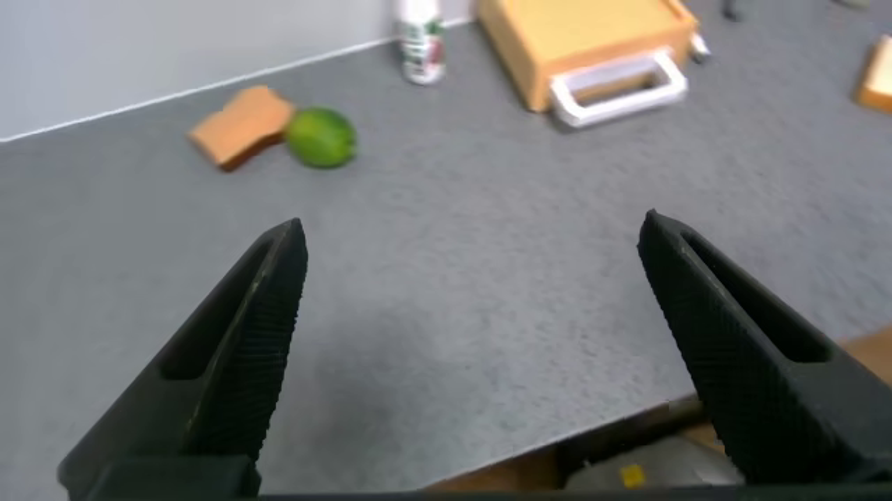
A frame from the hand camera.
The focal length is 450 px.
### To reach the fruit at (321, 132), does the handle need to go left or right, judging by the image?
left

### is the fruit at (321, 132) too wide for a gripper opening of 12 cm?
no

